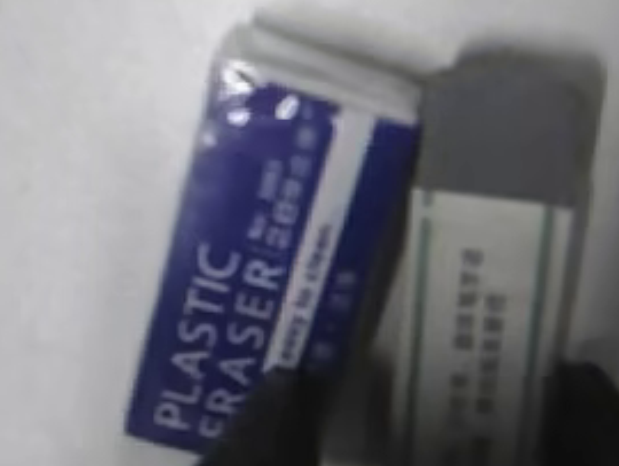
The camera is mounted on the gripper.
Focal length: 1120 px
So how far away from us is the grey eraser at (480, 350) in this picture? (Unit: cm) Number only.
10.3
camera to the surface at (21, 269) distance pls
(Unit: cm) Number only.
11.5
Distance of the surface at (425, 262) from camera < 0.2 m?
yes
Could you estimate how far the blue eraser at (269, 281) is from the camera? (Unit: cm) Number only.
10.8
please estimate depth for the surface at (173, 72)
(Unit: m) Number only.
0.105
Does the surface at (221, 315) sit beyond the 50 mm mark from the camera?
yes
